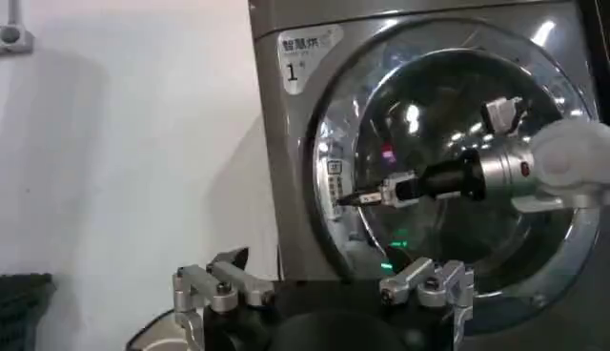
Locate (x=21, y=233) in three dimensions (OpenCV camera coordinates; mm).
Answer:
(-1159, 219, 1274)

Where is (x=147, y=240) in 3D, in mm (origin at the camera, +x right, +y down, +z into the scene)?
(-656, 254, 1297)

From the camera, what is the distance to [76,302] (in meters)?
1.250

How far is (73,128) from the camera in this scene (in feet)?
4.396

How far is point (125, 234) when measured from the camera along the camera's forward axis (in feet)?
4.252

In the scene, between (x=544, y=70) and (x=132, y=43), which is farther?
(x=132, y=43)

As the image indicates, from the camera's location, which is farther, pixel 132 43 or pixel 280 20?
pixel 132 43

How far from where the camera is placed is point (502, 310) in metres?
0.578

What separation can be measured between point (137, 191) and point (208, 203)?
0.987 ft

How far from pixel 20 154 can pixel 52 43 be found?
50.7cm

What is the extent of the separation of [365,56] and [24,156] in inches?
58.58

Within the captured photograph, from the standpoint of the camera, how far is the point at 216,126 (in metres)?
1.377

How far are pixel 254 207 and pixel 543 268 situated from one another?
1011 millimetres

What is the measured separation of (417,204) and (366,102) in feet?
0.731

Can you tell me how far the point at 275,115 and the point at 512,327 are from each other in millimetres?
594

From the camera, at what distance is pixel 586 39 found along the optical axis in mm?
633

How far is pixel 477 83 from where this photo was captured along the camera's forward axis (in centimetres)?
62.5

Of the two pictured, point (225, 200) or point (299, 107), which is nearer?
point (299, 107)

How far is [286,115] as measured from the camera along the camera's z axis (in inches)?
22.97

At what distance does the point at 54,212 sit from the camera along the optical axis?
129.2 cm

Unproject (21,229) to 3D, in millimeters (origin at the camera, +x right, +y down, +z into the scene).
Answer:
(-1161, 203, 1276)
